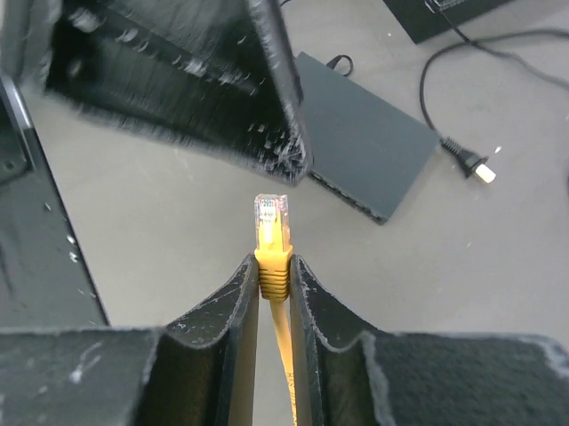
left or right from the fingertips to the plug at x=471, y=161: right
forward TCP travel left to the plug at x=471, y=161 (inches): 6.4
